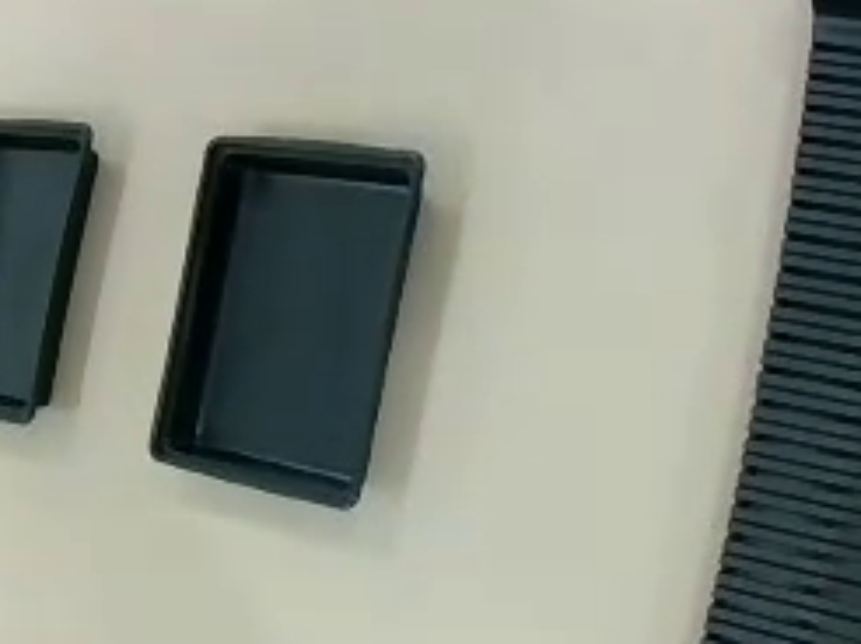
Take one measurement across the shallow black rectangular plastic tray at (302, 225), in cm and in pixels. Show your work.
Physical span: about 19.0 cm
Opposite edges: (253, 484), (319, 144)
Span in the image = sqrt((319 - 253)^2 + (484 - 144)^2) = 346 px
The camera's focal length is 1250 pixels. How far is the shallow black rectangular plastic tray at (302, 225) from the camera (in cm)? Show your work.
Distance = focal length * physical span / span in the image = 1250 * 19.0 / 346 = 68.6 cm
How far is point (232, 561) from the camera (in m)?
0.716
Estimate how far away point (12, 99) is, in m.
0.807
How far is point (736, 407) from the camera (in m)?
0.579
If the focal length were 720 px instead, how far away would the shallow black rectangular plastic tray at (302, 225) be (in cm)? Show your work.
Distance = focal length * physical span / span in the image = 720 * 19.0 / 346 = 39.5 cm
